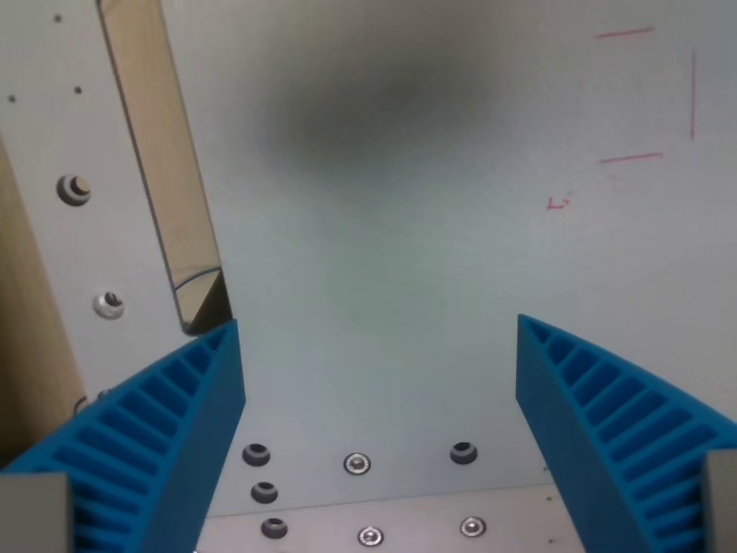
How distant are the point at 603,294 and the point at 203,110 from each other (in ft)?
0.824

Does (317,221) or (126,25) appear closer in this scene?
(126,25)

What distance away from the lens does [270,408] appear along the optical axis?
443 mm

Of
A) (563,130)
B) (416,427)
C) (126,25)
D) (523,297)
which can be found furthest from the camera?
(416,427)

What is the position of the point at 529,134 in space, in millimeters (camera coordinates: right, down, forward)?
(84, -81, 376)

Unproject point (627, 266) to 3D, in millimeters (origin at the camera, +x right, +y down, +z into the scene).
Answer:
(149, -10, 408)

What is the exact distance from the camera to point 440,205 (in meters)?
0.392

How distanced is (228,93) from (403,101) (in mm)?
92

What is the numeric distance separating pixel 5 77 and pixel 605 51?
30.9cm

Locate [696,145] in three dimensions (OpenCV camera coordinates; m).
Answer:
(0.175, -0.075, 0.380)

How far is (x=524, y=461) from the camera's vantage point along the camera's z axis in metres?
0.462

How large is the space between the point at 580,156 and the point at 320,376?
0.659ft

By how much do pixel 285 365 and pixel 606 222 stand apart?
20.8 centimetres

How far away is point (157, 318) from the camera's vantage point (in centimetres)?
41.9

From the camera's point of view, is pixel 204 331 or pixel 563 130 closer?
pixel 563 130

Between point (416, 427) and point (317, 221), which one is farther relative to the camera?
point (416, 427)

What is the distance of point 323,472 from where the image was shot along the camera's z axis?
0.464 metres

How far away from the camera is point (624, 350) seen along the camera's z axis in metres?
0.431

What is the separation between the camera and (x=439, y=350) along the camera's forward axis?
1.406 ft

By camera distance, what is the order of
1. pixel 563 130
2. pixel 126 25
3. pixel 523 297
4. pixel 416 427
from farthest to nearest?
pixel 416 427, pixel 523 297, pixel 563 130, pixel 126 25

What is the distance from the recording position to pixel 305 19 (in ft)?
1.153

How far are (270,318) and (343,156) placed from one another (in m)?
0.109

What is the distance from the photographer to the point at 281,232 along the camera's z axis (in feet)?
1.300
